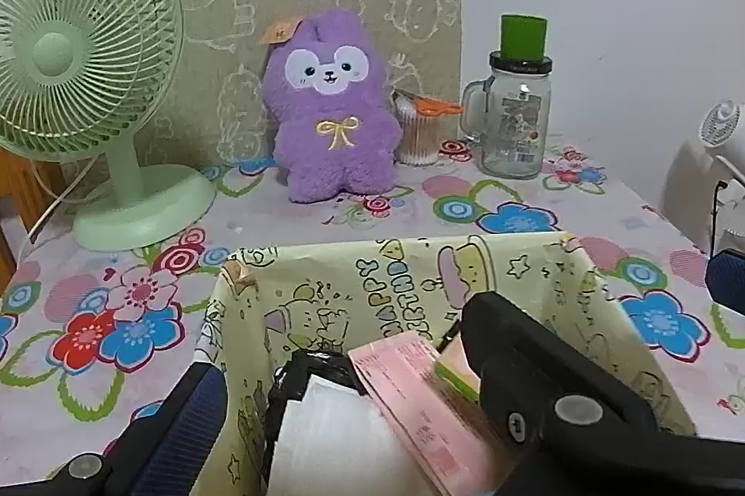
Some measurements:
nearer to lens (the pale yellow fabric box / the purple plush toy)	The pale yellow fabric box.
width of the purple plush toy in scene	0.117 m.
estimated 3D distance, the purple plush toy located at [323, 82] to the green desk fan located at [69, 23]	0.267 m.
